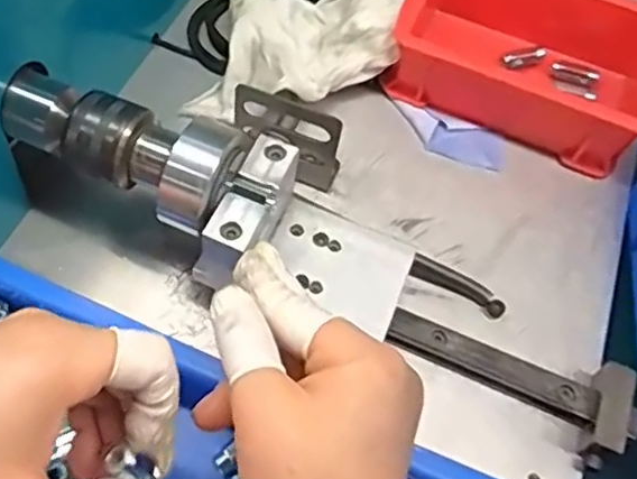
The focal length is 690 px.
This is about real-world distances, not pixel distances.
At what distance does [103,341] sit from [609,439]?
22.5 centimetres

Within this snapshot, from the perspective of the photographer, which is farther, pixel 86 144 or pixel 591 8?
pixel 591 8

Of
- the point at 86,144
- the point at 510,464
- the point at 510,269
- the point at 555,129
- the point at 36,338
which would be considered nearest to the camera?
the point at 36,338

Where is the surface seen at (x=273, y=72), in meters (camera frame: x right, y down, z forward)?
(-0.027, -0.101, 0.410)

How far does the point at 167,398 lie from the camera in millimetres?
251

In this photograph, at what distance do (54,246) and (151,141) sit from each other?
100 mm

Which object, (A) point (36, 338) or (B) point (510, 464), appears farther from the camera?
(B) point (510, 464)

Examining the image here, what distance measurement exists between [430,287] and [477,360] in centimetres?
4.7

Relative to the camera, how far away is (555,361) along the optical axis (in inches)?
14.64

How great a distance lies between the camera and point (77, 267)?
36.2cm

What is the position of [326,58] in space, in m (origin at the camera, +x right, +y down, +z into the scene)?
(0.005, -0.113, 0.429)

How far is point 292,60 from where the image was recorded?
0.420 metres

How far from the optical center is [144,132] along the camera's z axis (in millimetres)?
310

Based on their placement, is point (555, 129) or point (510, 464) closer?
point (510, 464)

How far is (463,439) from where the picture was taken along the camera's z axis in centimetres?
34.8

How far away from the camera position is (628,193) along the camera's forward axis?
429 millimetres

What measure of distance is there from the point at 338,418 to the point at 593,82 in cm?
31.1

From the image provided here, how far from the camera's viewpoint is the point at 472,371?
13.95 inches

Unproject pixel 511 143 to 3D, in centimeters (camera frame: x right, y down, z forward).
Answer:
(11.4, -5.9, 43.5)

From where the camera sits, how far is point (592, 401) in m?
0.348

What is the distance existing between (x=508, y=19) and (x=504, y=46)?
20 mm

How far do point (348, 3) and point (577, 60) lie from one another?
0.490 ft

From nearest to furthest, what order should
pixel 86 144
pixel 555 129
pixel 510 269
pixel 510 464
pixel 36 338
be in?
pixel 36 338 < pixel 86 144 < pixel 510 464 < pixel 510 269 < pixel 555 129
